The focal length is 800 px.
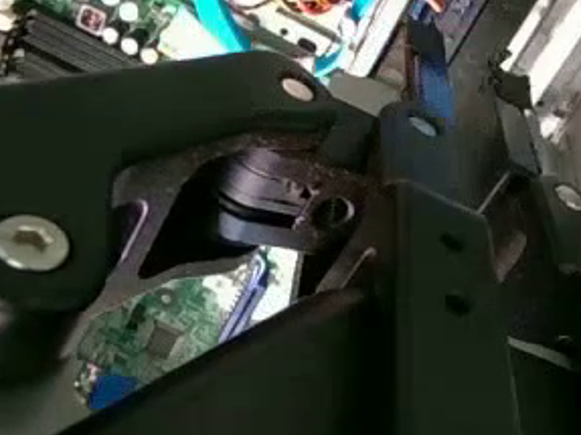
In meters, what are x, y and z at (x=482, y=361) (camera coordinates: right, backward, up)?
(0.019, -0.077, -0.014)

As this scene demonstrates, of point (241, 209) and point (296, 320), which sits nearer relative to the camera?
point (296, 320)

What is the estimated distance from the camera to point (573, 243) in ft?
0.370

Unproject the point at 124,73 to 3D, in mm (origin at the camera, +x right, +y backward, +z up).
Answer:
(-20, -98, 17)

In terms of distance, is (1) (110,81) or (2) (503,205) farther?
(2) (503,205)

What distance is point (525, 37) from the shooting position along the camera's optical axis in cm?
18.8

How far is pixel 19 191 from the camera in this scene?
77 millimetres

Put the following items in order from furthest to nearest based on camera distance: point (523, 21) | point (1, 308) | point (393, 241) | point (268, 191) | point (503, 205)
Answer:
1. point (523, 21)
2. point (503, 205)
3. point (268, 191)
4. point (393, 241)
5. point (1, 308)

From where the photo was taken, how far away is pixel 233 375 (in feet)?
0.245

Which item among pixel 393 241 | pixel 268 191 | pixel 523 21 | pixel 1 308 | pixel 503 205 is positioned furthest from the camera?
pixel 523 21

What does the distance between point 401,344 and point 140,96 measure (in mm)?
44

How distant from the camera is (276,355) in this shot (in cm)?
7.8

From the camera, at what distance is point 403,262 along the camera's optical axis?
8.5 centimetres

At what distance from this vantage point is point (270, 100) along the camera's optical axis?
0.108 m

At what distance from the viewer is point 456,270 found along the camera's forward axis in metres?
0.087

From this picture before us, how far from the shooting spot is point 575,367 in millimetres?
92

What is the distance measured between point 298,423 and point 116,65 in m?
0.314

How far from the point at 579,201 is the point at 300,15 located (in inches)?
9.51

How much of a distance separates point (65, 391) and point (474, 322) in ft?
0.127

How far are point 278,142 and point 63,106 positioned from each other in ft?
0.093

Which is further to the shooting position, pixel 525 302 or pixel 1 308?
pixel 525 302

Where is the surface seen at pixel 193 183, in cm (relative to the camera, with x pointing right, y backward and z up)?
(-1.2, -10.9, 0.5)

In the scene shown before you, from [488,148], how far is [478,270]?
0.172 feet
